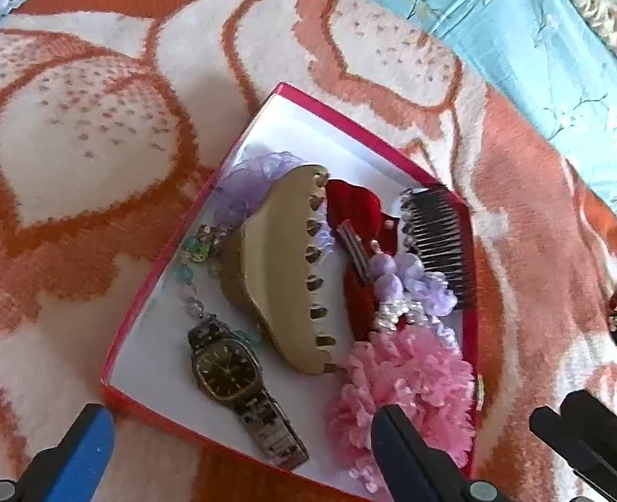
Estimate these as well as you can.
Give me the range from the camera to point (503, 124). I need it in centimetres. About 53.7cm from the camera.
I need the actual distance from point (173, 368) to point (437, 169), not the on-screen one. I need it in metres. approx 0.376m
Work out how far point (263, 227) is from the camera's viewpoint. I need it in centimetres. 20.2cm, roughly.
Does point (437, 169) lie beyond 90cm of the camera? no
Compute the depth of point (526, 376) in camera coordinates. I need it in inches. I'd estimate 12.2in.
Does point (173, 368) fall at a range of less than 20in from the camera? yes
